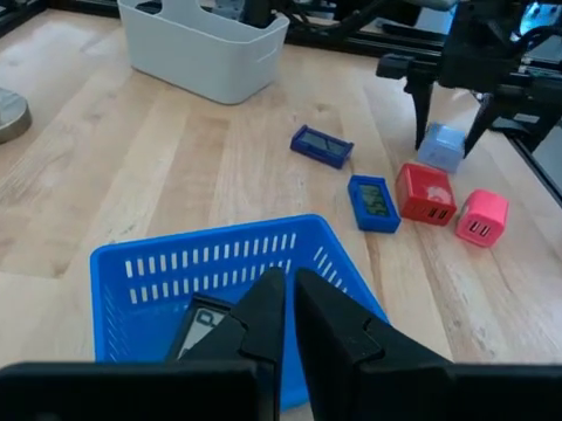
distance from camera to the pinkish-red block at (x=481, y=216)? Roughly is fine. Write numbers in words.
Three hundred thirty-two millimetres.
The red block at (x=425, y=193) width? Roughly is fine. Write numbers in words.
Fifty-four millimetres.
